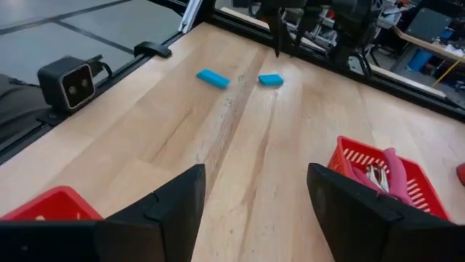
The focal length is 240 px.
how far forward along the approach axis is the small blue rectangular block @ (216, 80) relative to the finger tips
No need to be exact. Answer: It's 30 cm.
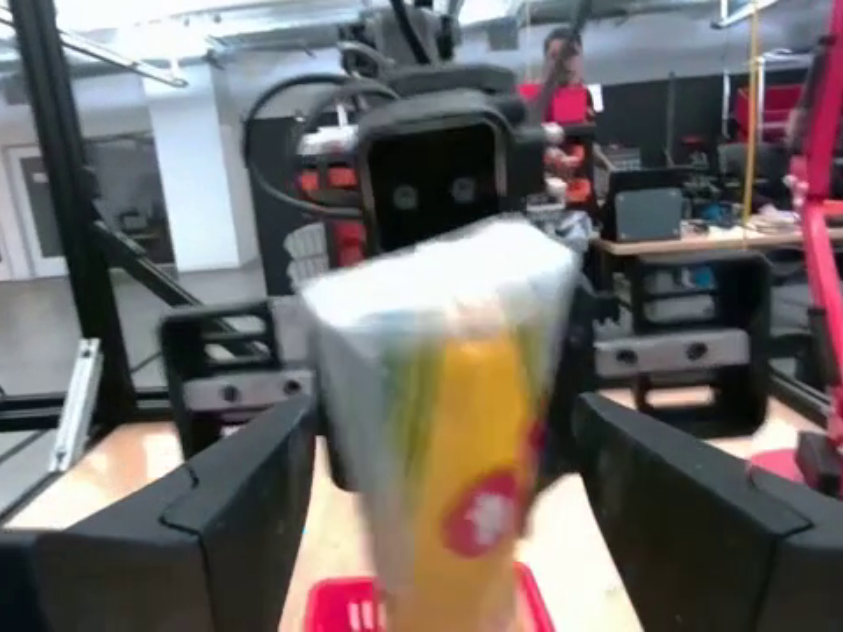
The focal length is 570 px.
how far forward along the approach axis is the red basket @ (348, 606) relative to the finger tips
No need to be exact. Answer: It's 12 cm.
